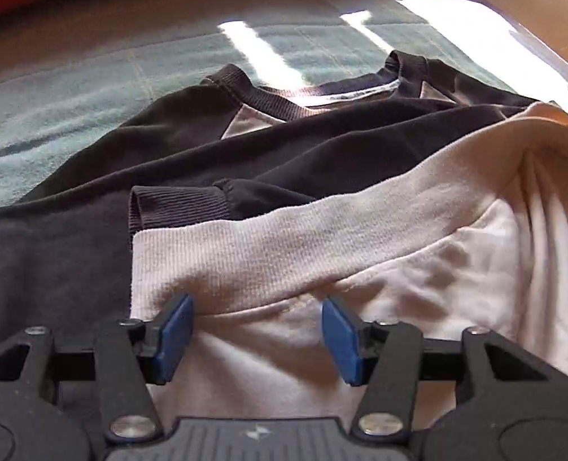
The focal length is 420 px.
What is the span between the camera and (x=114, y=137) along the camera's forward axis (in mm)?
230

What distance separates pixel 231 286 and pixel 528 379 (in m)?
0.12

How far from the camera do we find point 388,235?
0.20 metres

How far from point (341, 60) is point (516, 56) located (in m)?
0.27

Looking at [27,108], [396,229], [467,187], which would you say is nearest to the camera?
[396,229]

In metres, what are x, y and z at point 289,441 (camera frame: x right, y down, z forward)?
(0.001, 0.032, 0.057)

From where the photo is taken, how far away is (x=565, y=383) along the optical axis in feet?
0.22

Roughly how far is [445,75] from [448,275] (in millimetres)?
221

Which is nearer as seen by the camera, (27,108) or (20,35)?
(27,108)

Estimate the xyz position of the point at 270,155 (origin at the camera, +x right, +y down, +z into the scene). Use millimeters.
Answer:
(-8, -44, 246)

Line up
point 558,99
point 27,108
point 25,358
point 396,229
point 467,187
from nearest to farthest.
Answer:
point 25,358 < point 396,229 < point 467,187 < point 27,108 < point 558,99

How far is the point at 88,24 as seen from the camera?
33.5 cm

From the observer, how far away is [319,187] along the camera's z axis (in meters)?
0.22

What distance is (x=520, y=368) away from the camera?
0.08 m

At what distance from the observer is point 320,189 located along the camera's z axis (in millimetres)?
222

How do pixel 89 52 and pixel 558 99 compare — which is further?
pixel 558 99

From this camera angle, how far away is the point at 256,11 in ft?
1.24

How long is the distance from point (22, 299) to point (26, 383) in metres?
0.13

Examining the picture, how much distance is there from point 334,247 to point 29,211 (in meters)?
0.16

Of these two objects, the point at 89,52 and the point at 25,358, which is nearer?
the point at 25,358

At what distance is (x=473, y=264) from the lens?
7.59 inches

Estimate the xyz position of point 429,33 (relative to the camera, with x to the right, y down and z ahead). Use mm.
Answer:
(171, -223, 426)

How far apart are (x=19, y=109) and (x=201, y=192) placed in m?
0.18
